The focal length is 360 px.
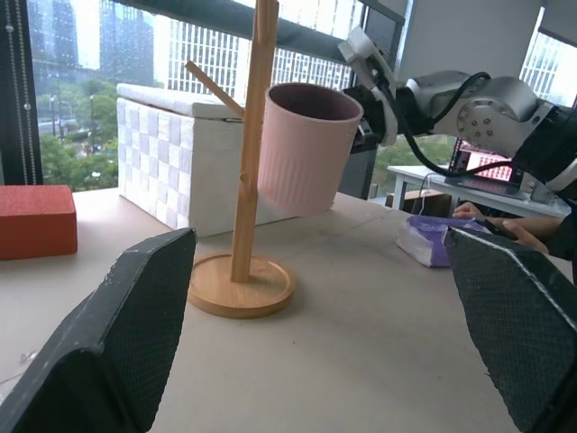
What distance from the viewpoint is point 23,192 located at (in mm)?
455

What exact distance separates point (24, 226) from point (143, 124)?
225 millimetres

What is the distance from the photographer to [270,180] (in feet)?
1.088

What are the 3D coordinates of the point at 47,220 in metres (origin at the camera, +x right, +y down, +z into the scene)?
(-0.282, 0.003, 0.408)

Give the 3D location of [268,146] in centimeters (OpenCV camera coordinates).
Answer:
(-1.9, -6.4, 31.9)

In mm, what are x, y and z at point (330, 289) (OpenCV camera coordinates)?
(49, 85, 428)

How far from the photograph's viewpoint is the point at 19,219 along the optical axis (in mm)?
394

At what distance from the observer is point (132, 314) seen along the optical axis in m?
0.063

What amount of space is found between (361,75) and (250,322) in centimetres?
27.2

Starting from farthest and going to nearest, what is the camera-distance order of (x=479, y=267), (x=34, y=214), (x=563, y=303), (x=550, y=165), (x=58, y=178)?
(x=58, y=178), (x=34, y=214), (x=550, y=165), (x=479, y=267), (x=563, y=303)

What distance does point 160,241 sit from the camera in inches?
3.23

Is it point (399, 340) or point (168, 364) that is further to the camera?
point (399, 340)

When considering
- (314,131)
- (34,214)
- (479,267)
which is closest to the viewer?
(479,267)

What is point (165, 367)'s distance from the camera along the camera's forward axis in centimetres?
7.6

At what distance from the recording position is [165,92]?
1.661ft

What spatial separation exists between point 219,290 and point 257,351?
3.63 inches

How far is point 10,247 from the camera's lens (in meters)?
0.397

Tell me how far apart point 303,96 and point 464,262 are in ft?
0.886

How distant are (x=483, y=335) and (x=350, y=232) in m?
0.552

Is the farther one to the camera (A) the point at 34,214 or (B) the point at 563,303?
(A) the point at 34,214

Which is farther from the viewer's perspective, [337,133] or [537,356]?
[337,133]

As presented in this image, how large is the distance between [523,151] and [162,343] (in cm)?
38.2

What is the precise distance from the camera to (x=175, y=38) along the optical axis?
3.084 feet
